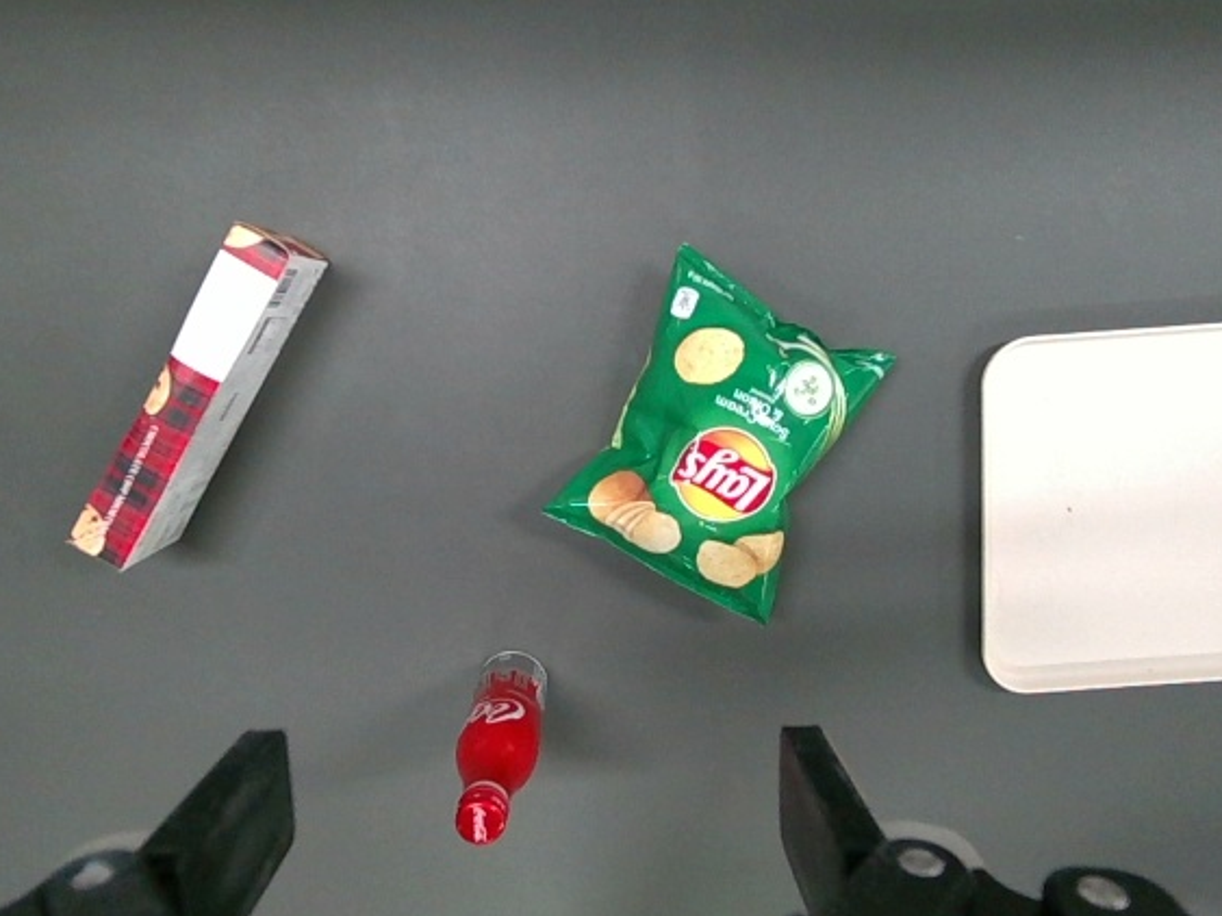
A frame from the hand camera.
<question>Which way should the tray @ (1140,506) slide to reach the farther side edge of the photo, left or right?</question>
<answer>Left.</answer>
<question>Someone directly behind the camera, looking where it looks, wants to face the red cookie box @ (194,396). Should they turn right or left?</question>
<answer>Left.</answer>
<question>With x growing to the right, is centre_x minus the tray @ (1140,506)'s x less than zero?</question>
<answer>Yes.</answer>
